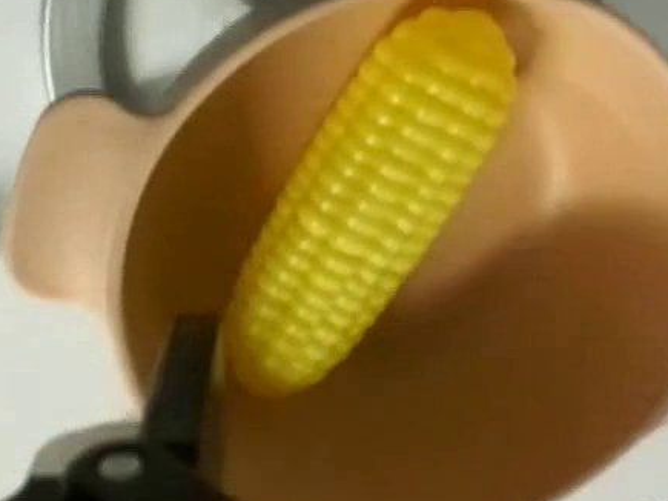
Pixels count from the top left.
The yellow corn cob located at (373,199): how wide? Round it.
0.03m.
How far from the tan bowl located at (579,298) is the yellow corn cob located at (373,199)? Round it.
0.06m.
length the yellow corn cob located at (373,199) please
Round it.
0.09m.
